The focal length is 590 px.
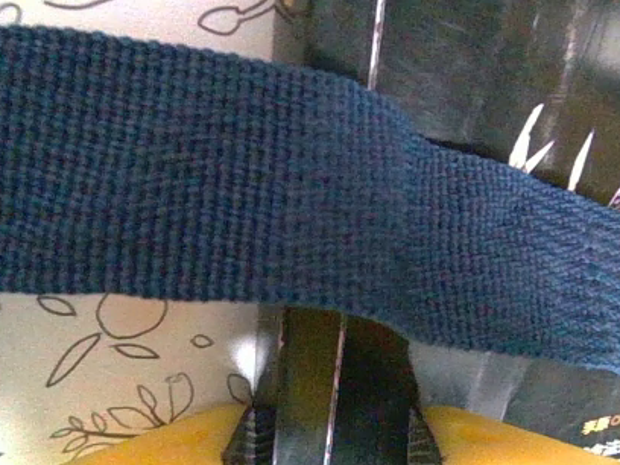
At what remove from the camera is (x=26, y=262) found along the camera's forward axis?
4.9 cm

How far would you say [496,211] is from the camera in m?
0.070

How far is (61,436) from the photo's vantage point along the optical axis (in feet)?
0.271

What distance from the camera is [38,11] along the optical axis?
0.200 feet

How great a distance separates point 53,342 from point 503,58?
0.067m

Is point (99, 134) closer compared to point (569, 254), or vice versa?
point (99, 134)

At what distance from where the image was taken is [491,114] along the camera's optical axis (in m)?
0.074

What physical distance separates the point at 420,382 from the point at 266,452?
0.085 feet

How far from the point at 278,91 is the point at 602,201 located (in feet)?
0.188

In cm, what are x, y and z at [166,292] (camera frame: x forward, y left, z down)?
(5.0, 1.2, 0.5)

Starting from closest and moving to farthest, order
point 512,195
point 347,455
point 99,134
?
1. point 99,134
2. point 512,195
3. point 347,455

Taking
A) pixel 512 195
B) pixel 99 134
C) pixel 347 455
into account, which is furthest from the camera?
pixel 347 455

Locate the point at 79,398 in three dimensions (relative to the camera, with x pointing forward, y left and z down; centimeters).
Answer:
(8.2, 3.1, 2.3)

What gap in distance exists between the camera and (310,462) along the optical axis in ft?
0.302

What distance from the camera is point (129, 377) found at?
0.083 metres

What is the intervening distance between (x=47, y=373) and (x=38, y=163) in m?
0.038

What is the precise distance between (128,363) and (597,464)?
0.200 feet

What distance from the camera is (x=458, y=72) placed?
2.74 inches

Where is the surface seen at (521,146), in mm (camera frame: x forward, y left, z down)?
(77, -28, -11)

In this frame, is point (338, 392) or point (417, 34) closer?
point (417, 34)

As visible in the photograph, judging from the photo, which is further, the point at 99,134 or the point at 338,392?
the point at 338,392

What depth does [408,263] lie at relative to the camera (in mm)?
62

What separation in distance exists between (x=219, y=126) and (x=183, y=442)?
4.5cm
